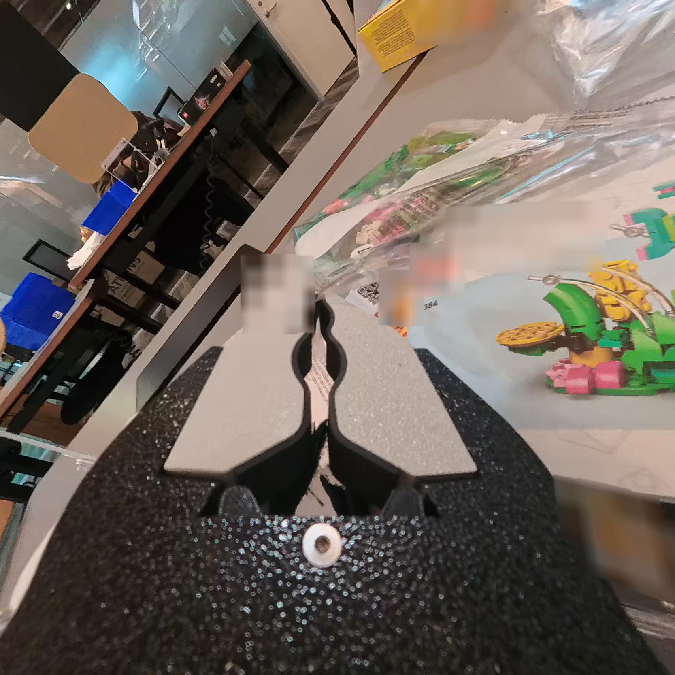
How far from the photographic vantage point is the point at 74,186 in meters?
2.787

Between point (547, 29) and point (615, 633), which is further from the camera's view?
point (547, 29)

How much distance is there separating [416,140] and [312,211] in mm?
137

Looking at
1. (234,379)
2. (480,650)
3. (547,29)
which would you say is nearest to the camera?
(480,650)

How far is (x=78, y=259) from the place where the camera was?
1.458m

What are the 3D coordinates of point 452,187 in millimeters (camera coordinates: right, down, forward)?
(70, -93, 199)

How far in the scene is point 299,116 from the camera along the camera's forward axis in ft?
11.709

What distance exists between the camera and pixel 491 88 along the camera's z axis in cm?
26.2

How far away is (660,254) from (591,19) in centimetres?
20.3

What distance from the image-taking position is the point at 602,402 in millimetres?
106

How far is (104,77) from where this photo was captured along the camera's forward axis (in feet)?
8.558

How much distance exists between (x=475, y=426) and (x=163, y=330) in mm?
529

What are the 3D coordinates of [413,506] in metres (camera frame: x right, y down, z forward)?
(0.013, 0.030, 0.061)

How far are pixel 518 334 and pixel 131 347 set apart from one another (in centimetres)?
189.4

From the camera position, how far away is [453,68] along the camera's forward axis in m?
0.321

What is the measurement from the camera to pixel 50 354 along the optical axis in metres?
1.318

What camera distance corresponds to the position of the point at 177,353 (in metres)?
0.414

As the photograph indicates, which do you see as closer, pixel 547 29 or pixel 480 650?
pixel 480 650

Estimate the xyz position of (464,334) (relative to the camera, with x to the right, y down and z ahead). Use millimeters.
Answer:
(56, -2, 149)

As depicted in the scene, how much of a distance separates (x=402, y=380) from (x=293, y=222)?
0.345 meters

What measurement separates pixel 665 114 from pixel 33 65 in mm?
1617

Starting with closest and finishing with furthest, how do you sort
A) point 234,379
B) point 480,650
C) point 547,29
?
point 480,650
point 234,379
point 547,29
